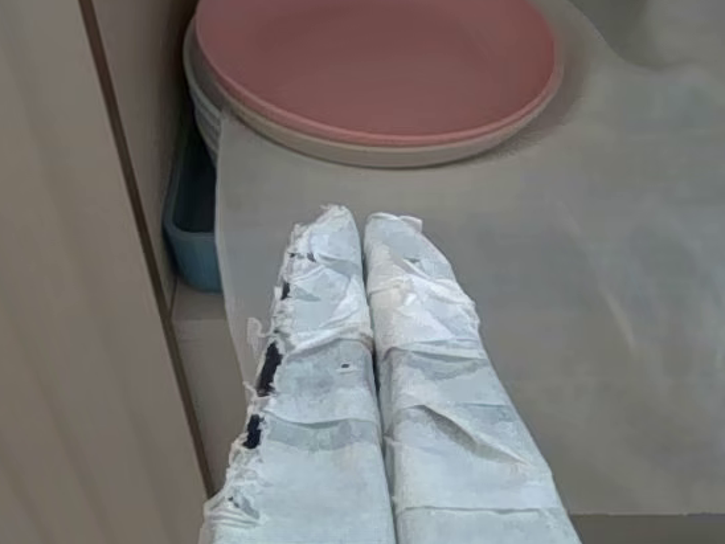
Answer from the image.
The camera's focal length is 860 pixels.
Quick one: depth of pixel <446, 32>?
50.2cm
Estimate depth: the pink plate at <375, 39>.
49.0cm
Looking at this photo, what's the depth of pixel <621, 207>?
42.1cm
Depth estimate for pixel <244, 302>, please.
42.1cm
What's the distance to pixel <515, 8> from the camera position?
50.2cm
depth of pixel <232, 139>
42.7cm
